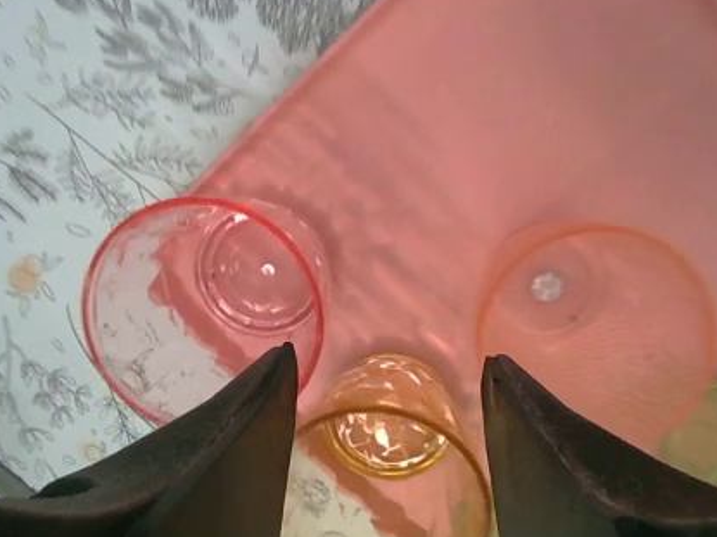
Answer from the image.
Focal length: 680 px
Input: In the left-right direction, how far is the pink tray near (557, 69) from the fingers?
Output: right 7.0 cm
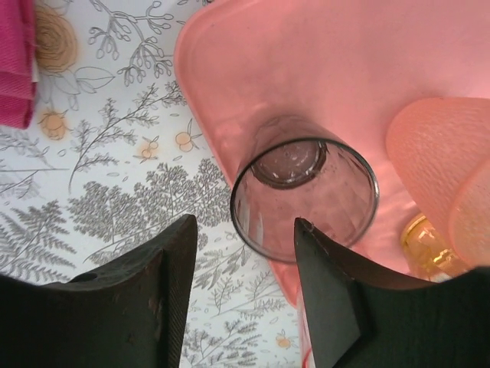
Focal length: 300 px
Input: In the left-right direction, how far is the magenta cloth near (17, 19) from the fingers?
Output: left 12.1 cm
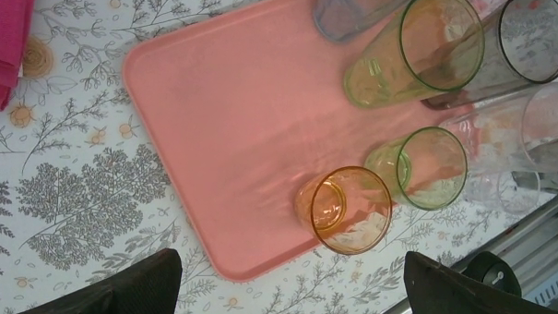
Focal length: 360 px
Input: In the left-right direction, how far is the salmon-pink tray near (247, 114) from the fingers?
Output: left 4.9 cm
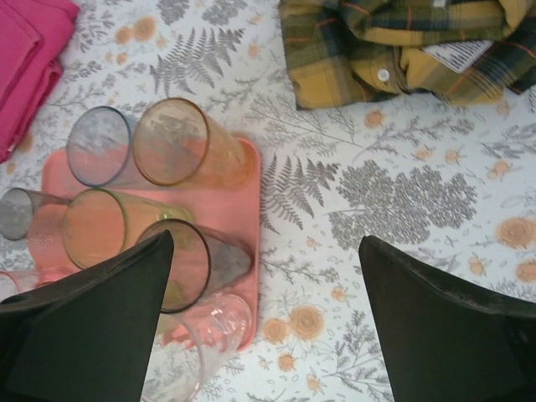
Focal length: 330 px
Input: In the left-right direction, how far is the salmon-pink rectangular plastic tray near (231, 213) from the fingers?
Output: left 4.9 cm
